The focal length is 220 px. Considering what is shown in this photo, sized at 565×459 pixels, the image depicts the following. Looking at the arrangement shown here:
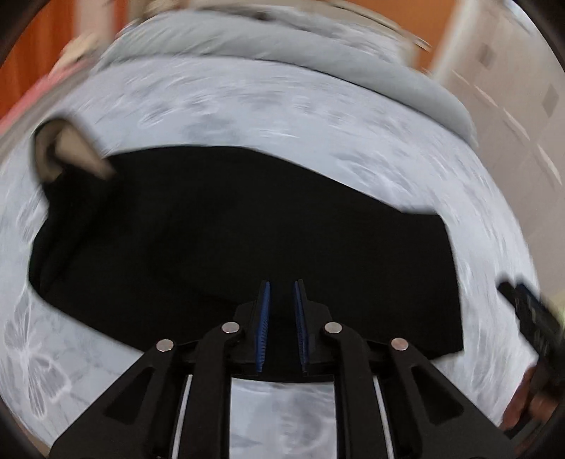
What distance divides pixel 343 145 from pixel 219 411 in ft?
1.215

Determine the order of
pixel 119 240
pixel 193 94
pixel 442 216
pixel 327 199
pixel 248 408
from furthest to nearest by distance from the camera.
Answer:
1. pixel 193 94
2. pixel 442 216
3. pixel 327 199
4. pixel 119 240
5. pixel 248 408

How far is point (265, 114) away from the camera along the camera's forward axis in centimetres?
34.5

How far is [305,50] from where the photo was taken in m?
0.575

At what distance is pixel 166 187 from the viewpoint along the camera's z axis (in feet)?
0.601

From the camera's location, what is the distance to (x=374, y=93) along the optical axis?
63.3 cm

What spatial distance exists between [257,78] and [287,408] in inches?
24.81

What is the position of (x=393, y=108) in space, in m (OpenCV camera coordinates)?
(0.379, -0.408, 0.579)

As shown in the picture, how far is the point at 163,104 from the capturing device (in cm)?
32.4

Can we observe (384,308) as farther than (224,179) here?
No

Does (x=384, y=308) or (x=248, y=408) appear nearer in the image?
(x=248, y=408)

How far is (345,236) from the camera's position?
7.60 inches

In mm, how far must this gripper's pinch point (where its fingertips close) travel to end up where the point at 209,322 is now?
59

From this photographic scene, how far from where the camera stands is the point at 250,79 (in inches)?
17.76

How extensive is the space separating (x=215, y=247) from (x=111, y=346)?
0.427 feet

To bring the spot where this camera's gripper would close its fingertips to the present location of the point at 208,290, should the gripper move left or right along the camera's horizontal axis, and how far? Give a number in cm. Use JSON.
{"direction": "left", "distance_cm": 5.2}

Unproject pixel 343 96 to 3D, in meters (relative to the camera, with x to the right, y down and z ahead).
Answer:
(0.171, -0.362, 0.498)

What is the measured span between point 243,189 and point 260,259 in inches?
2.76

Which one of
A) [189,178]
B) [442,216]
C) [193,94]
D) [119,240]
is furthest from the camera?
[193,94]

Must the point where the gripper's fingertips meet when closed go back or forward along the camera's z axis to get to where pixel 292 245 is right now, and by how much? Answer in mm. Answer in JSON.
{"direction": "forward", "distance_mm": 49}

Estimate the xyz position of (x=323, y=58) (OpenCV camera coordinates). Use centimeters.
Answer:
(15.1, -60.3, 58.4)

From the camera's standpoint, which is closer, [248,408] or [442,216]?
[248,408]

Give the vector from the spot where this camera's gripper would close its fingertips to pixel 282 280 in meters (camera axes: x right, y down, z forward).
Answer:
(0.001, 0.004, 0.032)

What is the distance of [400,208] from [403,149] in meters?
0.211

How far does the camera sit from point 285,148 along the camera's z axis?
0.972 feet

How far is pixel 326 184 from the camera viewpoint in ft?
0.755

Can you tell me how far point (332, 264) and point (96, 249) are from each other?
0.211 metres
